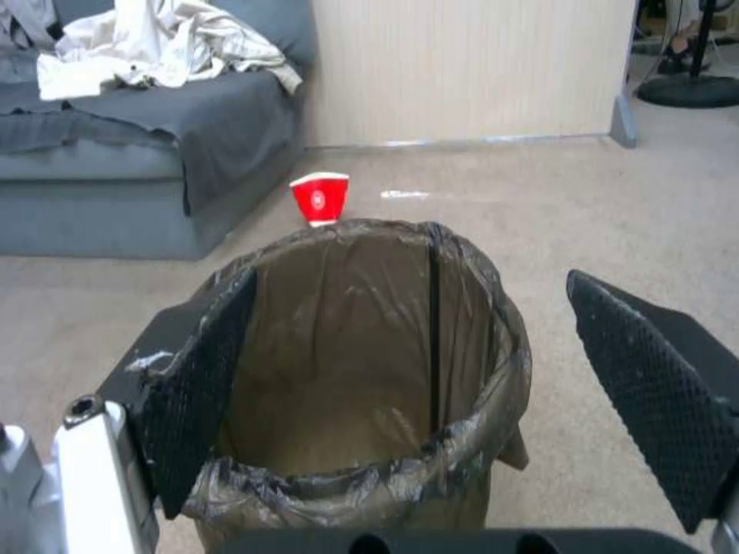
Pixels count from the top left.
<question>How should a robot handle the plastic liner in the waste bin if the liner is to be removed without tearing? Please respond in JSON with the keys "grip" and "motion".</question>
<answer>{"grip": "Gather the folded rim of the liner and hold it gently but securely", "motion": "Lift slowly and straight upward, without dragging the liner against the edge"}</answer>
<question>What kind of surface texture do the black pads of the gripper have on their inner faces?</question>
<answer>A fine, raised, bumpy texture</answer>
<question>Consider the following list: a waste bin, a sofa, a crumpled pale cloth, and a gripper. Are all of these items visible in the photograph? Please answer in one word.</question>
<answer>Yes</answer>
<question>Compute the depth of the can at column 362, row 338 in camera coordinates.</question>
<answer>approx. 39.7 cm</answer>
